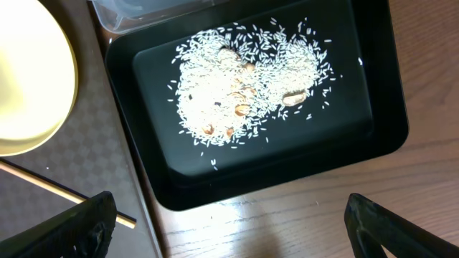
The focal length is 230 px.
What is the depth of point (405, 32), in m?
0.256
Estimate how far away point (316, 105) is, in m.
0.267
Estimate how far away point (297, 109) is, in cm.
26.8
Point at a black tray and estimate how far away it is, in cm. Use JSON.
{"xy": [354, 131], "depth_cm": 27.3}
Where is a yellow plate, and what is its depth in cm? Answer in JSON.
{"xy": [39, 74], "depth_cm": 25.9}
